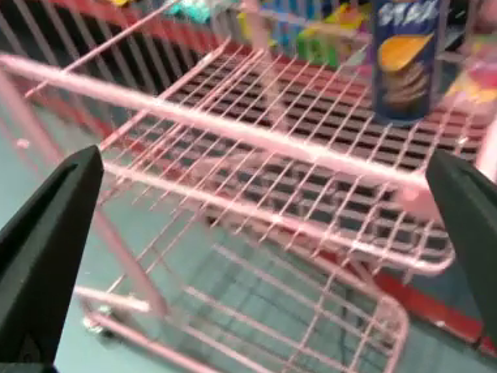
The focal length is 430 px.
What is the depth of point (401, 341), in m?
0.765
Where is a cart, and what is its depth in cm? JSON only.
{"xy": [249, 136], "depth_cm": 28.1}
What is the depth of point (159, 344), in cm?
81.7
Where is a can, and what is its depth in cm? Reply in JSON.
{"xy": [407, 30], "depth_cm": 38.8}
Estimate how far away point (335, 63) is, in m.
0.722
